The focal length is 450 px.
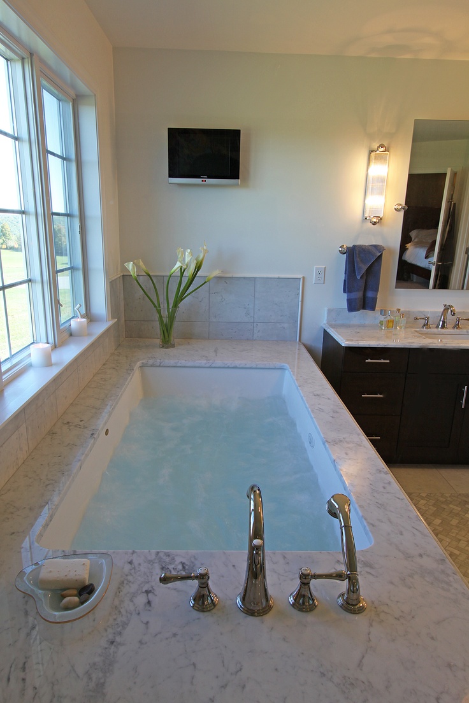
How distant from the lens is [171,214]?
10.6 feet

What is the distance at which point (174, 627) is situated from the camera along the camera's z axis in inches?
39.0

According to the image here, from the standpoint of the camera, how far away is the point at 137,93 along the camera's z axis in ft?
9.98

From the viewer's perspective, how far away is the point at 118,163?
316cm

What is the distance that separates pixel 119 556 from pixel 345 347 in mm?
1989

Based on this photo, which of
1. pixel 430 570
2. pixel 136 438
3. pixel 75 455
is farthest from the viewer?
pixel 136 438

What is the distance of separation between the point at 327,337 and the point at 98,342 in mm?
1591

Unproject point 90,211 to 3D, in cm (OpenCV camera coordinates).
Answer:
(-89, -87, 279)

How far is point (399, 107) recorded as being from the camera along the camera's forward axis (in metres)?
3.06

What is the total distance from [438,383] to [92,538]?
2242mm

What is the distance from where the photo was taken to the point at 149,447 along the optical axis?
7.51ft

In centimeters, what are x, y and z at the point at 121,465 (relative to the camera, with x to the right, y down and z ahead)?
(-52, 53, 208)

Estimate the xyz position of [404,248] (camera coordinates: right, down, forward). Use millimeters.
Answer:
(1233, -749, 3271)

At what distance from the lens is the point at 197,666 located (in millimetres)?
903

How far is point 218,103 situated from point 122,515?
2670 millimetres

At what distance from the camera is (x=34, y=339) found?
2234 mm

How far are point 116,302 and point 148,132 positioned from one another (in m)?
1.18

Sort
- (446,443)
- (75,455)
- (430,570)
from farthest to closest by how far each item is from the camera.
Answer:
(446,443), (75,455), (430,570)

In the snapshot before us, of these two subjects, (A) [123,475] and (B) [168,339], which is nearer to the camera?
(A) [123,475]

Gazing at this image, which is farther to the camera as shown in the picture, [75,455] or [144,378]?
[144,378]

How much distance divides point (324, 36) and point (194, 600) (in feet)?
9.95

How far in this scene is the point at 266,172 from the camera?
3168 mm

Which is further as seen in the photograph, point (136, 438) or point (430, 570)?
point (136, 438)
